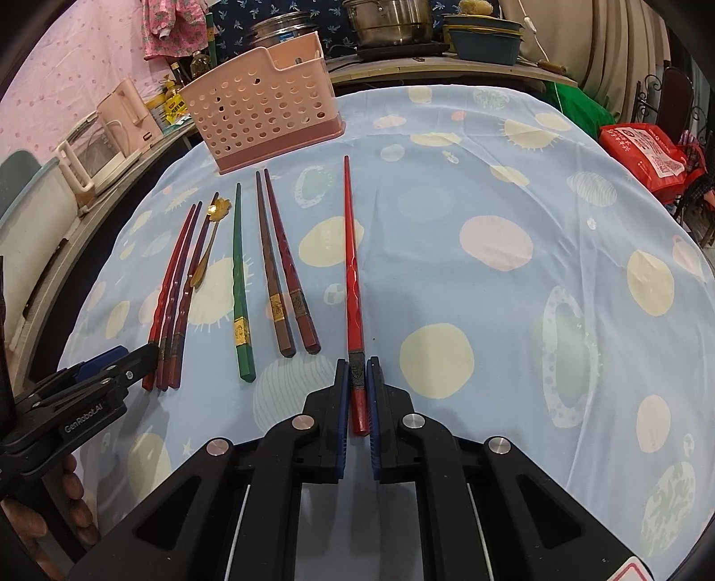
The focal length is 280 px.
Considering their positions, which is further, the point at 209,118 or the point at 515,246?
the point at 209,118

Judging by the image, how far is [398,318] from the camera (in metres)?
0.137

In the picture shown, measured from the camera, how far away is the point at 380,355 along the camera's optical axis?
0.129 metres

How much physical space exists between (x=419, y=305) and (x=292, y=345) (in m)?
0.069

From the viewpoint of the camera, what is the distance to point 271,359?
142 millimetres

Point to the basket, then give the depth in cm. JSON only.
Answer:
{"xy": [264, 115], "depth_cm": 26.3}

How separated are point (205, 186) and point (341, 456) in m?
0.377

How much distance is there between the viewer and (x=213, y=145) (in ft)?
0.970

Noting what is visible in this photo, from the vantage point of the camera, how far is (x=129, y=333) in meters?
0.186

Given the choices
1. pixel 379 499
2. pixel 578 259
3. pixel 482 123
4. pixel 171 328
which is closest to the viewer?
pixel 379 499

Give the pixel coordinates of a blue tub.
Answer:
[482,39]

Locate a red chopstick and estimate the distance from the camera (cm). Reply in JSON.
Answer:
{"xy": [351, 250], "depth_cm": 17.0}

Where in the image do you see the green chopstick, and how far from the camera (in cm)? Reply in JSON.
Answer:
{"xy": [239, 277], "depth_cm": 18.0}

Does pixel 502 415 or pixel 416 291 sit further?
pixel 416 291

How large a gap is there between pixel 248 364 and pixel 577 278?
0.619ft

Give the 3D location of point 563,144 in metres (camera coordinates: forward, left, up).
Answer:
(0.181, -0.197, 0.152)

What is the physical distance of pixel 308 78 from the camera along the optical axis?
0.233 meters

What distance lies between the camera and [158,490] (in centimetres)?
4.0

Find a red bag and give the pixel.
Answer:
[648, 152]

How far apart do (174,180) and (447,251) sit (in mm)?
474

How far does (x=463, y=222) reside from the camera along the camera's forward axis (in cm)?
16.4

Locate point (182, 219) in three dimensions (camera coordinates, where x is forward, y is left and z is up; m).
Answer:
(0.274, 0.214, 0.098)
